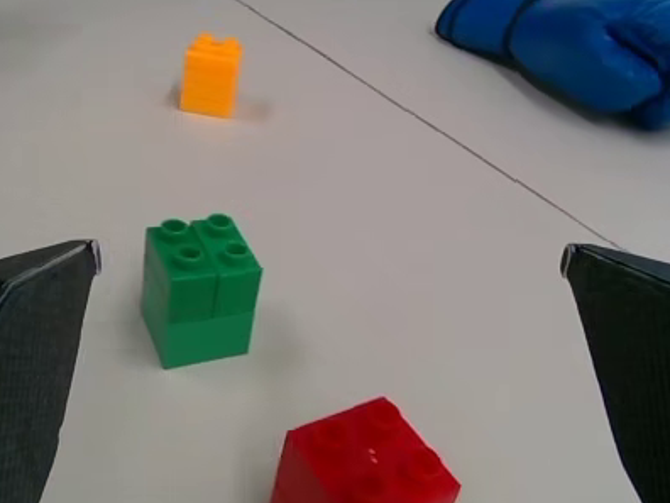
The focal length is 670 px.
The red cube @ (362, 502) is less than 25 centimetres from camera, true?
yes
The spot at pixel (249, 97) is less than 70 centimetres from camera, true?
yes
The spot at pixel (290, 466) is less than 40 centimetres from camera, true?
yes
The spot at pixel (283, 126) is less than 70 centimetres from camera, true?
yes
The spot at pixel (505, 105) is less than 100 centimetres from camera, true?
yes
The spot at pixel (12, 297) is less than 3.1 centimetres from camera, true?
no
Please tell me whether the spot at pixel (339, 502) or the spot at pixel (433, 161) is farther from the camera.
spot at pixel (433, 161)
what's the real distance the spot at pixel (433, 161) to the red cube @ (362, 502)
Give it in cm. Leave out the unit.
26.2
